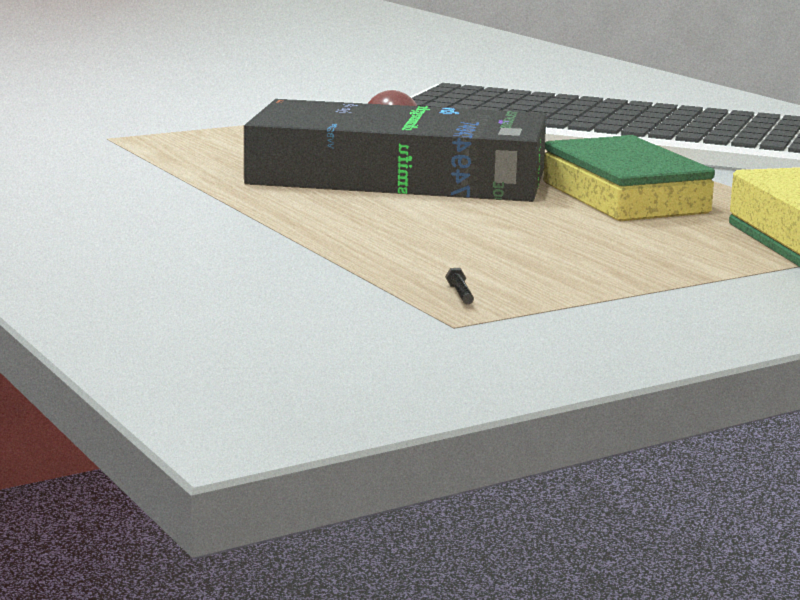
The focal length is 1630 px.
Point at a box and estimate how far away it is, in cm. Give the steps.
Position in the image: (396, 149)
Opposite edges: (243, 141), (543, 157)
Apparent span = sqrt((543 - 243)**2 + (157 - 141)**2) = 300 px
Physical span ~ 18.7 cm
Distance from the camera = focal length * physical span / apparent span = 1630 * 18.7 / 300 = 101.6 cm
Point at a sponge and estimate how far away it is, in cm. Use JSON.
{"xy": [628, 177], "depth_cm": 95.4}
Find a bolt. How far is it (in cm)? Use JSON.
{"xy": [459, 284], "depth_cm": 81.6}
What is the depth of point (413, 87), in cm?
135.2
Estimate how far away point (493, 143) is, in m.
0.99
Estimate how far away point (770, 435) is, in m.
2.65
